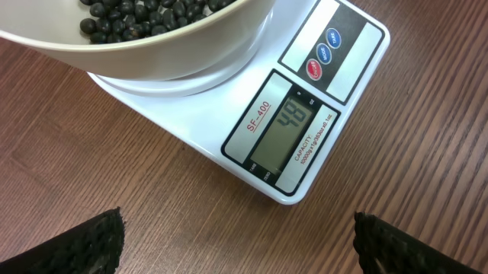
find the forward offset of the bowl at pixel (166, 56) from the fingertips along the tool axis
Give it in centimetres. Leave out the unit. 2.9
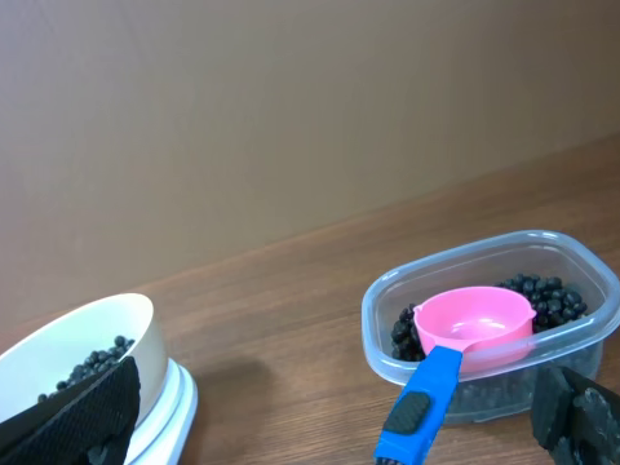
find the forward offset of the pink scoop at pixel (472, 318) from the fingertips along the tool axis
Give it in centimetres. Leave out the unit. 17.4
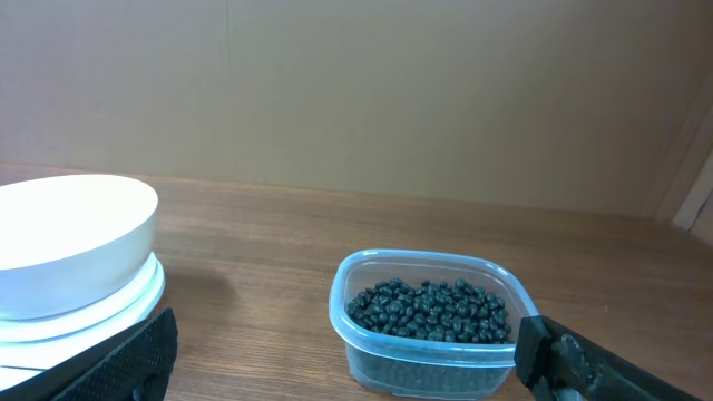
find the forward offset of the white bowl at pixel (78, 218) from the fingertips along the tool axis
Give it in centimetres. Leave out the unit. 25.9
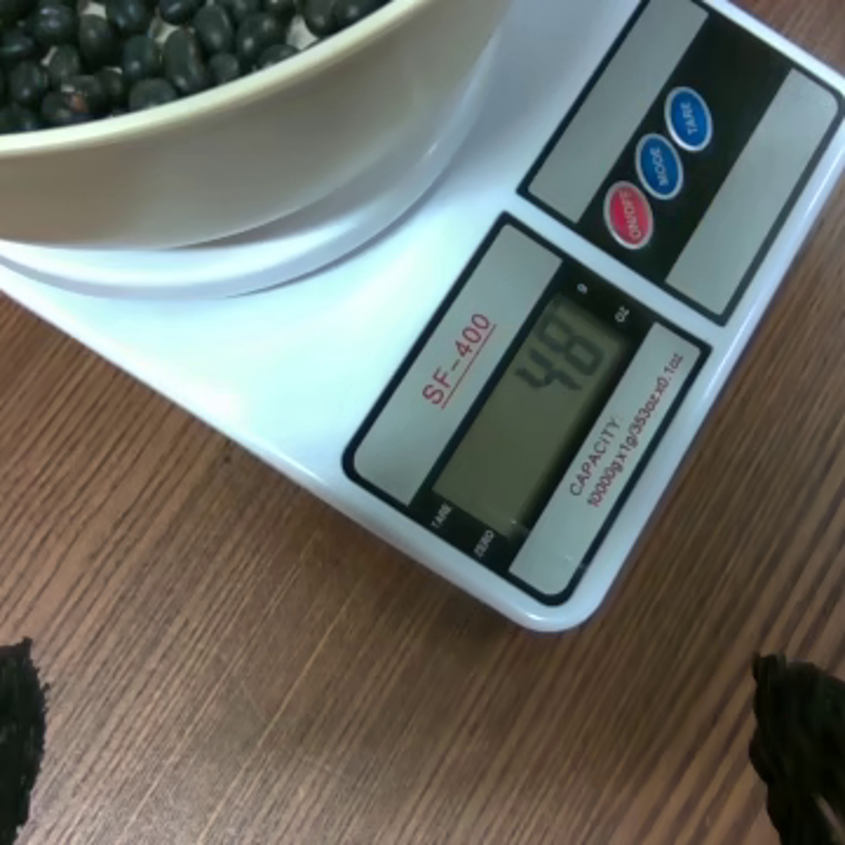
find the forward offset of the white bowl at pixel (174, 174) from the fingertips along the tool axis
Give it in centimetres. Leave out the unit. 2.9
